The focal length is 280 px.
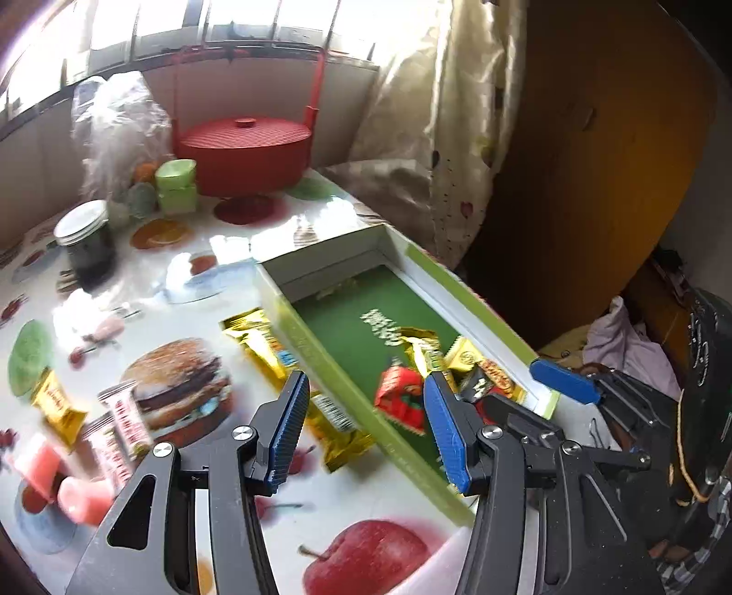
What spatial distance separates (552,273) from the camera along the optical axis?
2.489 feet

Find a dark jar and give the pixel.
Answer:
(87,246)

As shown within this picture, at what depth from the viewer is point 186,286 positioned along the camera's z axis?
22.2 centimetres

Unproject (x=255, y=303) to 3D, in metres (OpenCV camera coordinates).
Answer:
(-0.093, -0.003, 0.230)

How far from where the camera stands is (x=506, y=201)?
76.4cm

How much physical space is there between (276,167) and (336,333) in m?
0.262

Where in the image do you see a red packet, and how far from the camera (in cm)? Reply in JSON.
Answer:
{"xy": [400, 401], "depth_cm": 16.8}

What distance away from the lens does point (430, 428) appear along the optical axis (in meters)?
0.188

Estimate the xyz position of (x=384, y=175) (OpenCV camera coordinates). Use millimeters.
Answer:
(45, -291, 575)

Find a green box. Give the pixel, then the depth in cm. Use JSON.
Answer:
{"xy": [430, 269], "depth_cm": 26.9}

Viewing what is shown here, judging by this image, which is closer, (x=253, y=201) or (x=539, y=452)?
(x=539, y=452)

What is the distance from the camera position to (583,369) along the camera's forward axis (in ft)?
2.062

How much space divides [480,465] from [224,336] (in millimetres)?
198

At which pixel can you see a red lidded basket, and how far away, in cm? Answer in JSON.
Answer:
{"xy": [243, 150], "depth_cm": 29.2}

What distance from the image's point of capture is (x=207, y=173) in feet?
0.978

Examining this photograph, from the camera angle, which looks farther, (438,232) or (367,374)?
(438,232)

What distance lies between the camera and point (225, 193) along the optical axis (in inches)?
12.86

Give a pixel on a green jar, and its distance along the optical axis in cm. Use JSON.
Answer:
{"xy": [176, 185], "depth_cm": 25.2}

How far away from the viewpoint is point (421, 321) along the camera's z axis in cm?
25.5

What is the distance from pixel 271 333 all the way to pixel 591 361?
2.972ft

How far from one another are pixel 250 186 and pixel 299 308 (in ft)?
0.716

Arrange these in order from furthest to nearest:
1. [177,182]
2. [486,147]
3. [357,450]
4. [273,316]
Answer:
1. [486,147]
2. [177,182]
3. [273,316]
4. [357,450]

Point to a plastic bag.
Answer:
(119, 123)
